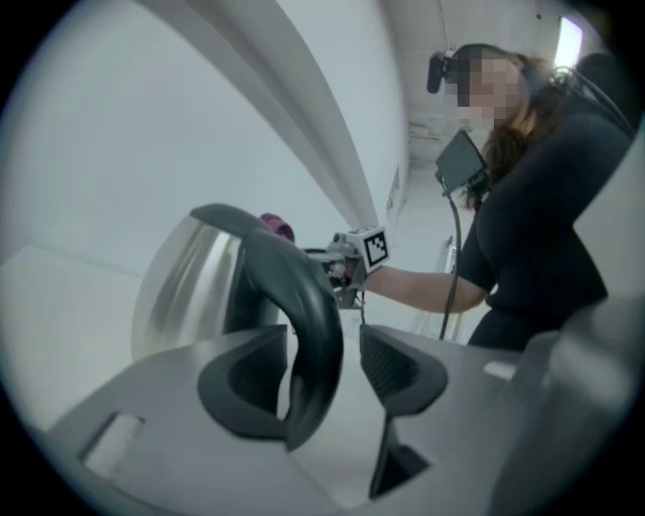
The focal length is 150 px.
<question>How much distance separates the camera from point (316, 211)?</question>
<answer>65 cm.</answer>
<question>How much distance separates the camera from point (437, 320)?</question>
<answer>120 cm.</answer>
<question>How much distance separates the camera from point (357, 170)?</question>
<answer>59 cm.</answer>
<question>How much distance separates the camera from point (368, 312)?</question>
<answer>149 cm.</answer>
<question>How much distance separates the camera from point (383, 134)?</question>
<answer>66 cm.</answer>
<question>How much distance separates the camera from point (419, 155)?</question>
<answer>153 cm.</answer>
